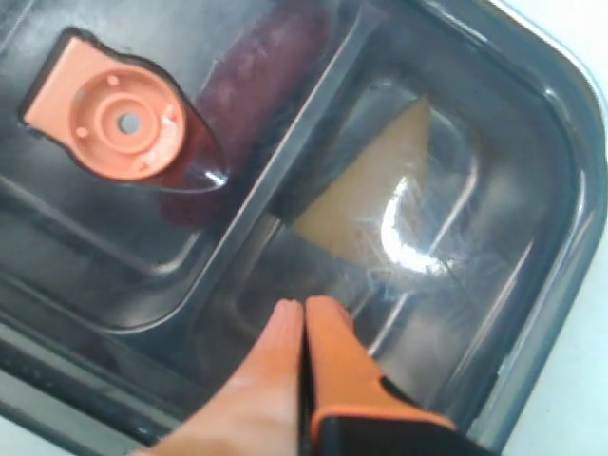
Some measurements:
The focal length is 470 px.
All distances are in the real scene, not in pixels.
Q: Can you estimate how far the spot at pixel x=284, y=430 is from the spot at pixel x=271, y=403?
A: 0.3 inches
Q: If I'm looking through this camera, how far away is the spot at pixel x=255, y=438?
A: 2.5 inches
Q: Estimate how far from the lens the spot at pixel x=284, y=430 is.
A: 2.5 inches
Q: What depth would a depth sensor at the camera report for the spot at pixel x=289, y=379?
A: 3.1 inches
